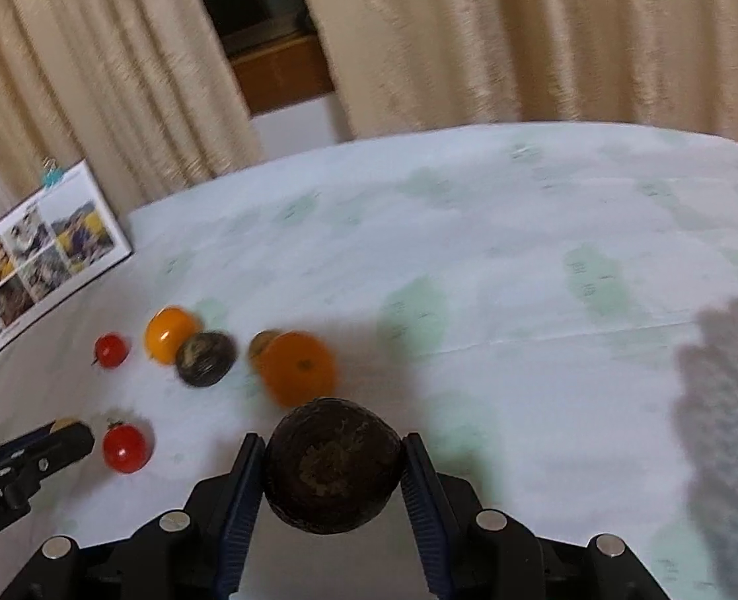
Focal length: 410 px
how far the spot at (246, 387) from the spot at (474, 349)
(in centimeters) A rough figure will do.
approximately 13 centimeters
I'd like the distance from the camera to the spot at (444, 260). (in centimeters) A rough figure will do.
approximately 28 centimeters
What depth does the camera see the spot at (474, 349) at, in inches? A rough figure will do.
approximately 8 inches
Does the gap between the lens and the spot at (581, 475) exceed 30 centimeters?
no
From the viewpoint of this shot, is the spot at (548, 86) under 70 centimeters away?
yes
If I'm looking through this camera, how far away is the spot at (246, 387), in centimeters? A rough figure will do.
approximately 23 centimeters
